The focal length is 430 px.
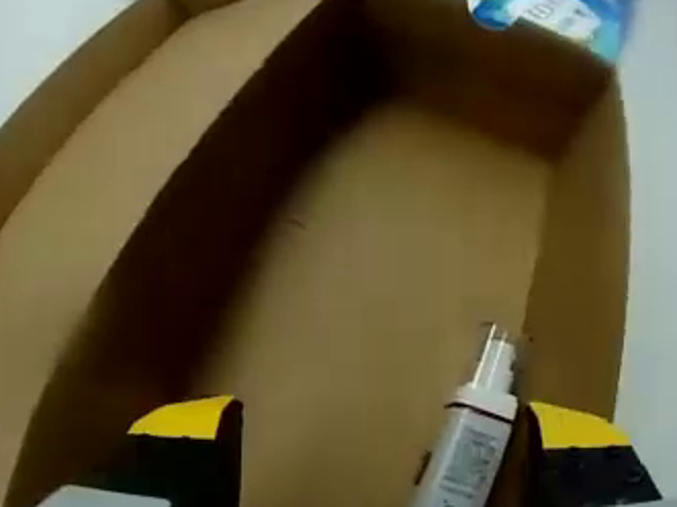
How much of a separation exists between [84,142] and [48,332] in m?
0.132

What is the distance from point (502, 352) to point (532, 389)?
0.076ft

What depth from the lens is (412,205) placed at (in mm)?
230

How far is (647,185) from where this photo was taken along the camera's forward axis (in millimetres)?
256

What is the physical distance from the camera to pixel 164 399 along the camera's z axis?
0.173 meters

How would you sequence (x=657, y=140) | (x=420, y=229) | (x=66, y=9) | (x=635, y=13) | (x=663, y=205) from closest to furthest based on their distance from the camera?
(x=420, y=229), (x=663, y=205), (x=657, y=140), (x=66, y=9), (x=635, y=13)

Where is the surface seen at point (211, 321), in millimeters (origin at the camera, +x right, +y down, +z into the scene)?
(-60, 33, 195)

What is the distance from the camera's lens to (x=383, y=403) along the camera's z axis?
0.607 feet

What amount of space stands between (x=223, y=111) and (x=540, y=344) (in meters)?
0.161

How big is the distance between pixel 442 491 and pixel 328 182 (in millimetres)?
164

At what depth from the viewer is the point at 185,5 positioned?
259mm

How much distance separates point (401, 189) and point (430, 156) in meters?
0.031

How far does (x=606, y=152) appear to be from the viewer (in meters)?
0.166

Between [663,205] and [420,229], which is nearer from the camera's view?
[420,229]

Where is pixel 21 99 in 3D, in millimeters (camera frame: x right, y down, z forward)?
(-257, -112, 259)

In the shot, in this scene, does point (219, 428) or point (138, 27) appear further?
point (138, 27)

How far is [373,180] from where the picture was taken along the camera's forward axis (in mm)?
237

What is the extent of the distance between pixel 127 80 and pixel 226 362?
18.8 centimetres

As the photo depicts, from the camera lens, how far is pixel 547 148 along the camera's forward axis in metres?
0.240

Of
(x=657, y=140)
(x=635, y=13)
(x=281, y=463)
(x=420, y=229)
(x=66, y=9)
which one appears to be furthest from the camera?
(x=635, y=13)

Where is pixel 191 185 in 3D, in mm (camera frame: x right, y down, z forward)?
(-53, -23, 146)

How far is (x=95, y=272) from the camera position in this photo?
0.119 meters

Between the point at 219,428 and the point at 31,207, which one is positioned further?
the point at 31,207
